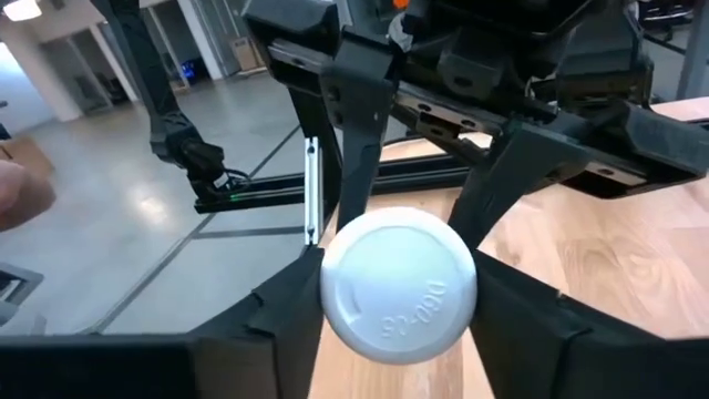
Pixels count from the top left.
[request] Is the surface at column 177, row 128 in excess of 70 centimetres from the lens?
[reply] no
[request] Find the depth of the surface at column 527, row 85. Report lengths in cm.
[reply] approx. 14.5 centimetres
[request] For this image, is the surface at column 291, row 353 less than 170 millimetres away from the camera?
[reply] yes
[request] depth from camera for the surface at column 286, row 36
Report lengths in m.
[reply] approx. 0.145 metres
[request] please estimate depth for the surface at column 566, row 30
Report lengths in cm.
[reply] approx. 12.5 centimetres
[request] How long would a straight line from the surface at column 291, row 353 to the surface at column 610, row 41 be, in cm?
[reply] approx. 47.4 centimetres
